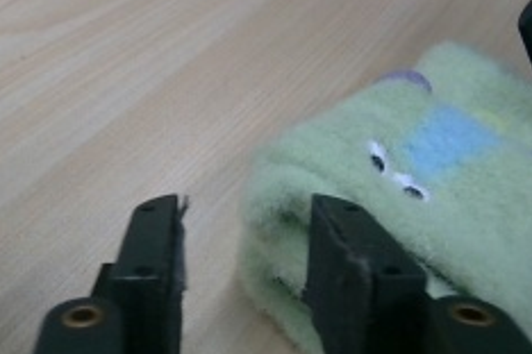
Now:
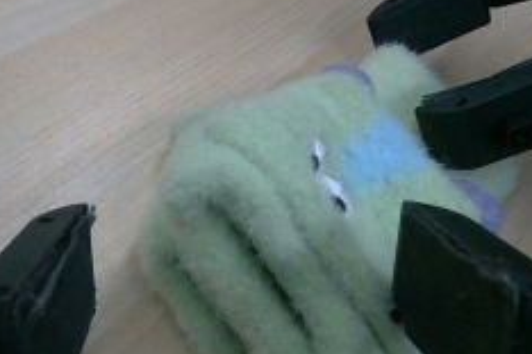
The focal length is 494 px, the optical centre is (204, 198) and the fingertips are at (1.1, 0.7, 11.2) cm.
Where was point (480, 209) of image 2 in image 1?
out of view
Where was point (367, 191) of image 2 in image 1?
[441, 177]
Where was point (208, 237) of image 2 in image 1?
[290, 244]
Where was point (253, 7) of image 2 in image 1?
[300, 41]
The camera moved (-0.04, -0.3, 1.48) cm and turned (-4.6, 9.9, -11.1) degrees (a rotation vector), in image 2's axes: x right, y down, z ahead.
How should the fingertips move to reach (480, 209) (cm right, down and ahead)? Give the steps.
In image 1: out of view, so can't triangulate
Estimated depth ≈ 13.3 cm
Right of the camera = (x - centre x) × depth / focal length = (480 - 204) × 13.3 / 494 = 7.4 cm
Down from the camera = (y - centre y) × depth / focal length = (209 - 198) × 13.3 / 494 = 0.3 cm
From the fingertips = (right, down, depth) - fingertips = (7.4, 0.3, 13.3) - (1.1, 0.7, 11.2) = (6.3, -0.4, 2.1) cm
Would closing now pinch that exact spot? no
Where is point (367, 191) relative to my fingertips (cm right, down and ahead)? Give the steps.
In image 1: (441, 177)
Lens distortion: small, but the shift is too small to rely on once the turn is undone
Estimated depth ≈ 11.8 cm
Right of the camera = (x - centre x) × depth / focal length = (367 - 204) × 11.8 / 494 = 3.9 cm
Down from the camera = (y - centre y) × depth / focal length = (191 - 198) × 11.8 / 494 = -0.2 cm
From the fingertips = (right, down, depth) - fingertips = (3.9, -0.2, 11.8) - (1.1, 0.7, 11.2) = (2.8, -0.9, 0.6) cm
Would closing now pinch that exact spot? maybe
